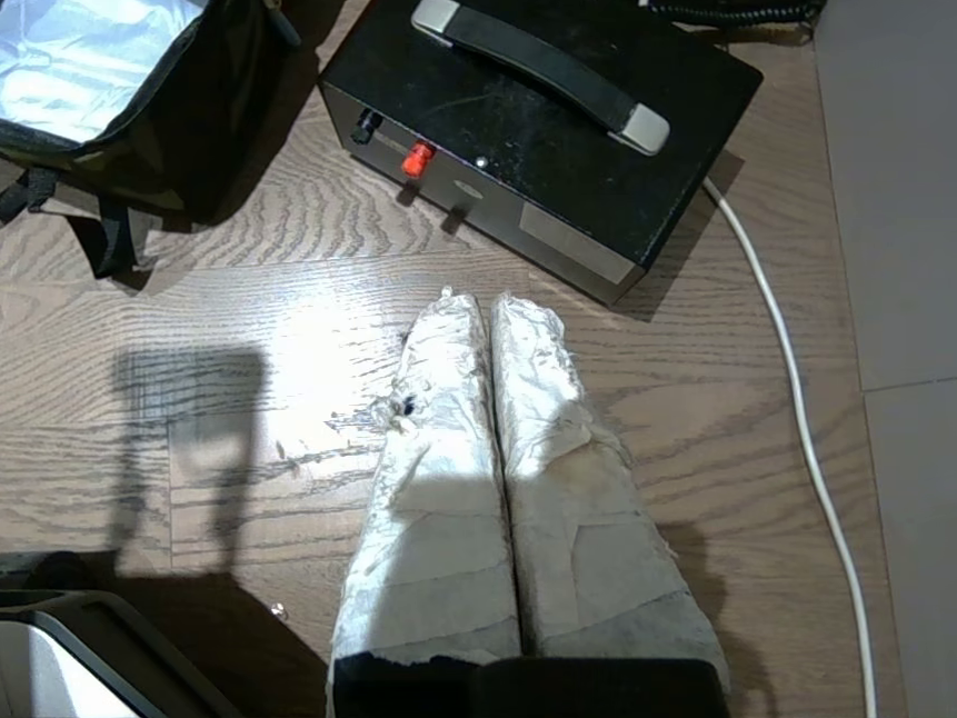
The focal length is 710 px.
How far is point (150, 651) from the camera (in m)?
0.402
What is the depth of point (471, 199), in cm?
56.3
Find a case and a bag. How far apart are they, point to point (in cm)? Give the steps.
Case: at (544, 113), depth ≈ 50.2 cm
Bag: at (42, 81), depth ≈ 67.6 cm
Difference in the image plane ≈ 45.8 cm
Depth difference = 67.6 − 50.2 = 17.4 cm
Straight-line distance = √(difference in the image plane² + depth difference²) = √(45.8² + 17.4²) = 49.0 cm
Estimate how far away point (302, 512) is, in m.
0.622
